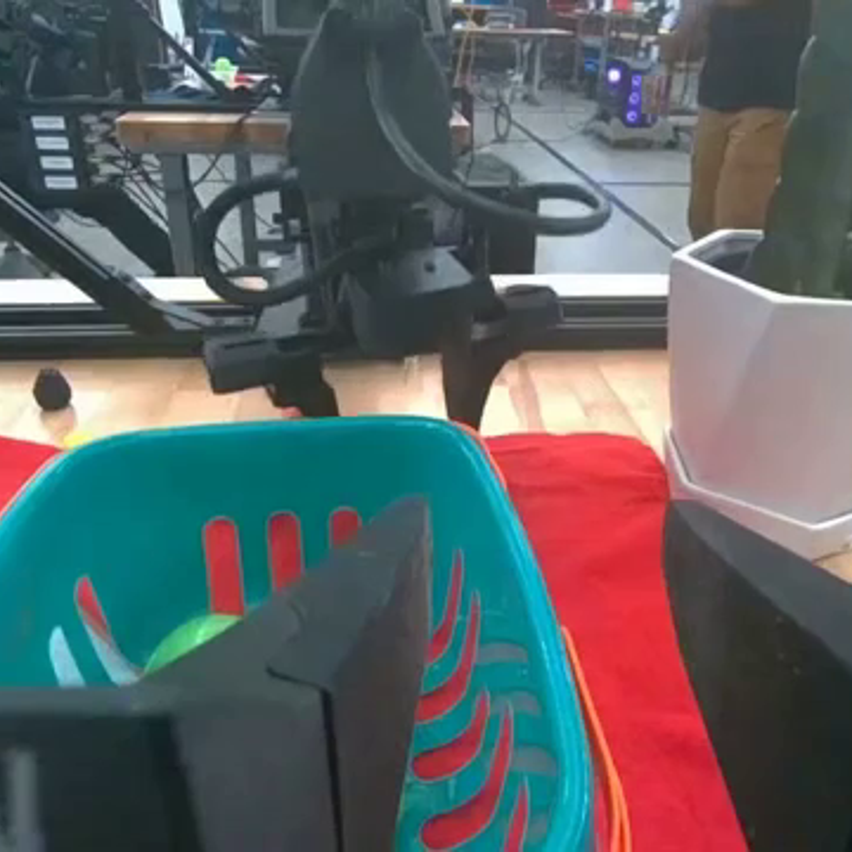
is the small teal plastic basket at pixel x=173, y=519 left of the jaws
yes
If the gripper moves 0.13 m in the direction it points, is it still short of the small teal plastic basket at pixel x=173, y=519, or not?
yes
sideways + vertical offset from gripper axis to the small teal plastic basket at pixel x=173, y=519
left by 0.134 m and down by 0.096 m
